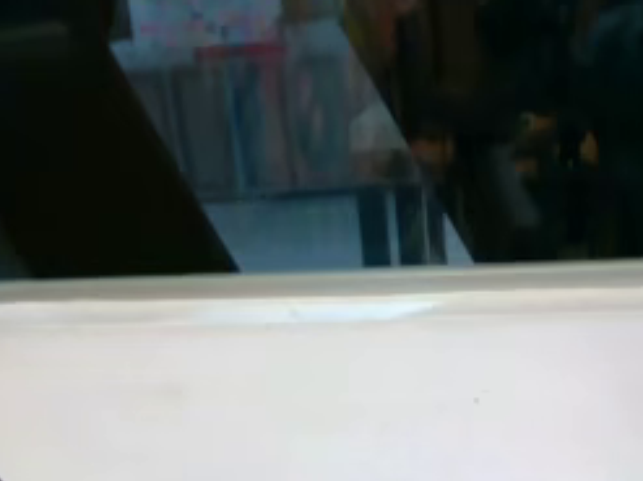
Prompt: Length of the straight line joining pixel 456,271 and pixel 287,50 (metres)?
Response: Close to 0.23 metres.

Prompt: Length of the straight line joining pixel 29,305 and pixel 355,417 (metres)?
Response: Close to 0.32 metres.

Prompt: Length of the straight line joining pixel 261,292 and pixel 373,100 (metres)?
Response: Close to 0.19 metres.

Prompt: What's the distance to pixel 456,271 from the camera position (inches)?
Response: Around 28 inches.

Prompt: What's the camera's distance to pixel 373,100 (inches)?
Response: 27 inches, roughly.

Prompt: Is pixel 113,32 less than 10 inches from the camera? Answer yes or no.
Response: No

